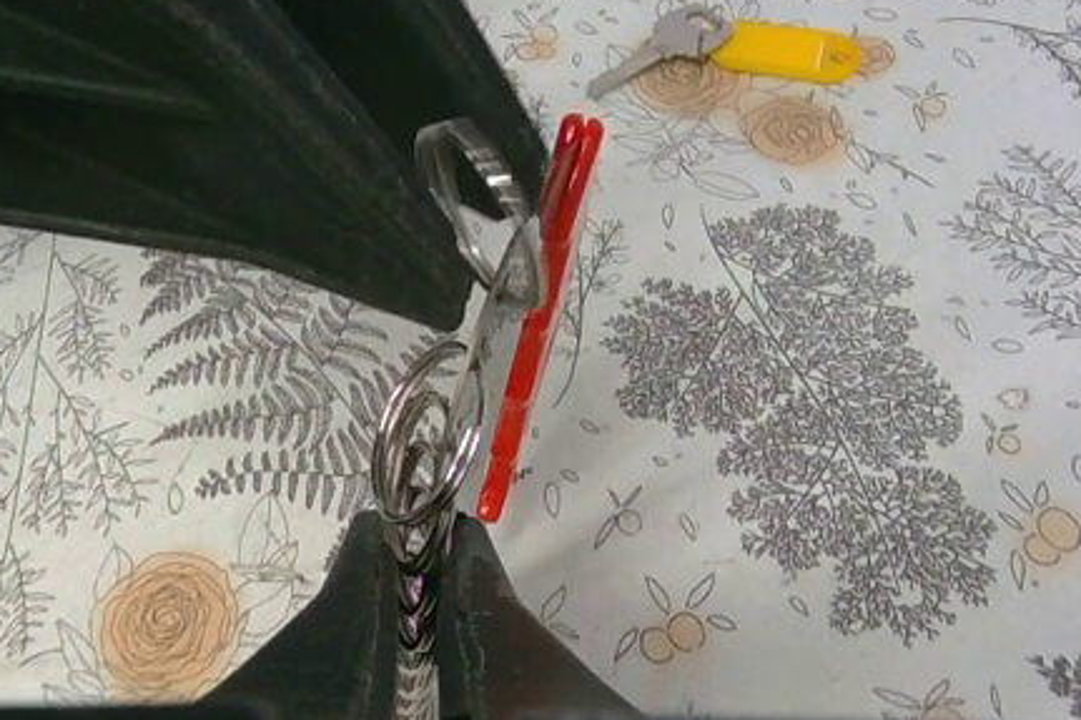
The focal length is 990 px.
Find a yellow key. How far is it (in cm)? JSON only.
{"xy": [783, 51], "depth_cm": 31.3}
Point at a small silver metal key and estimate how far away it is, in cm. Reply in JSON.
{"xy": [688, 31], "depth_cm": 32.4}
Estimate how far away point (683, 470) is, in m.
0.259
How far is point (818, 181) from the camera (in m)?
0.294
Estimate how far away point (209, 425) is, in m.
0.285
